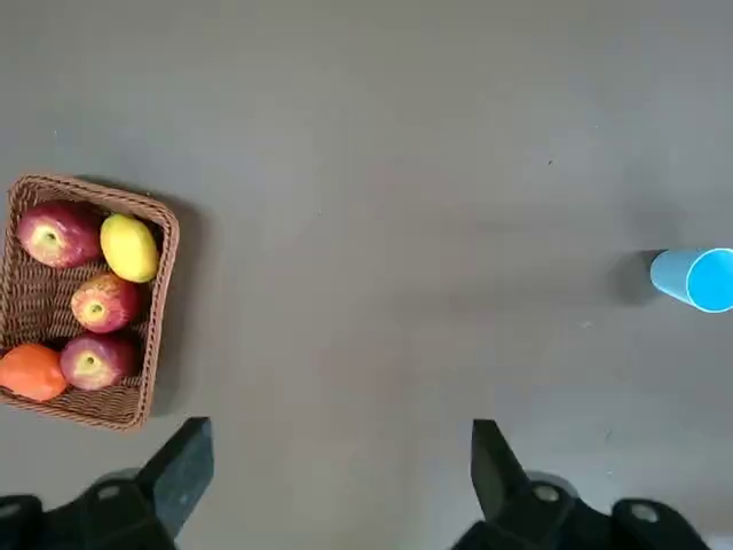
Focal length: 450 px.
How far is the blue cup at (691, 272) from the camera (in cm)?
54.0
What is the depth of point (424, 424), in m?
0.63
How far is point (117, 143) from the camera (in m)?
0.56
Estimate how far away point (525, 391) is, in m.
0.62
